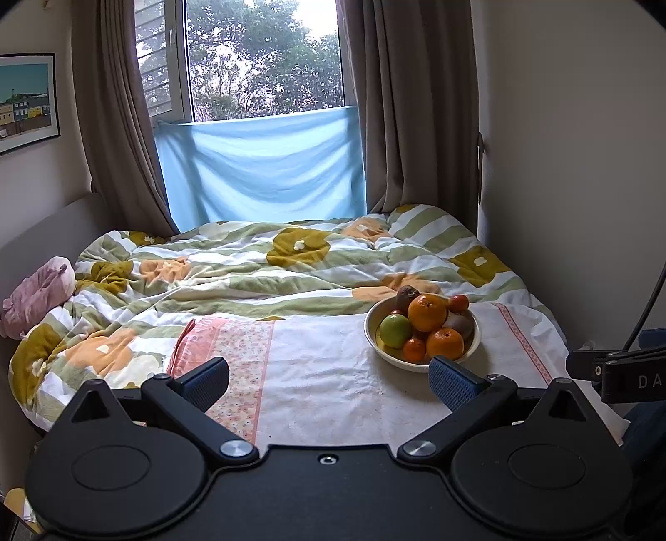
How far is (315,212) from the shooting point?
1706 mm

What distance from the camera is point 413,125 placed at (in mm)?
1229

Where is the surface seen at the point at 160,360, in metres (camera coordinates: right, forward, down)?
(-0.469, 0.766, 0.199)

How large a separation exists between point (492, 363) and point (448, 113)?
4.300ft

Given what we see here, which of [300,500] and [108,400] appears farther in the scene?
[108,400]

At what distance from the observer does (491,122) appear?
1.190m

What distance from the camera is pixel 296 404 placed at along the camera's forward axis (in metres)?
0.421

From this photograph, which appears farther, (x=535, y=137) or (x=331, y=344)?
(x=535, y=137)

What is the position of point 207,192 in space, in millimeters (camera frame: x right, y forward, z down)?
(-693, 1628, -554)

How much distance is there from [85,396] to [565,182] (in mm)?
1233

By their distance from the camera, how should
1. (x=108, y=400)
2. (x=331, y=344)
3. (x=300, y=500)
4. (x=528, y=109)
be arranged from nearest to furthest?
(x=300, y=500)
(x=108, y=400)
(x=331, y=344)
(x=528, y=109)

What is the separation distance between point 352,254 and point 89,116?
1613 mm

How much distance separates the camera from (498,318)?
536 mm

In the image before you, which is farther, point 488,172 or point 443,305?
point 488,172

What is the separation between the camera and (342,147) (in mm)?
1547

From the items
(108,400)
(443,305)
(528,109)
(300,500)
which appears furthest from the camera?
(528,109)

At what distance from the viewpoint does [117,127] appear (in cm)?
118.1

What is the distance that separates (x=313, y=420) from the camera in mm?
396

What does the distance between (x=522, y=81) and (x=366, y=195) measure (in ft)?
3.191

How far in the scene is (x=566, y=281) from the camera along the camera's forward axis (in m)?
0.878

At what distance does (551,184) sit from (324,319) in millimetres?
991

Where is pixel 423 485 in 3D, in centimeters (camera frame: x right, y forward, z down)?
(1.9, 5.1, 3.9)

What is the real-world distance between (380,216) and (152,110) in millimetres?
1446
